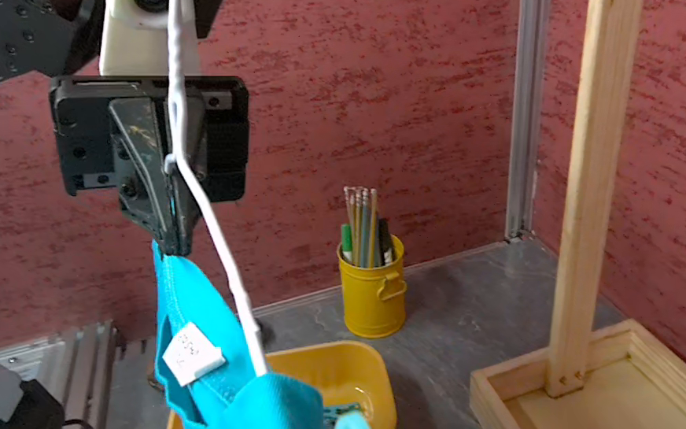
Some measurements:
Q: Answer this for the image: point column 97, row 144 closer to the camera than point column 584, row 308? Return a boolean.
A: true
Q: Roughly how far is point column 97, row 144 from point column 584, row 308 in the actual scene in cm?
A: 51.4
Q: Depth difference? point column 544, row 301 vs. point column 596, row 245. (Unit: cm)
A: 24.9
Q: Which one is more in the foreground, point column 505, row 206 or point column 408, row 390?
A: point column 408, row 390
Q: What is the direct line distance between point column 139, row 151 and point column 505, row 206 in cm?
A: 82.3
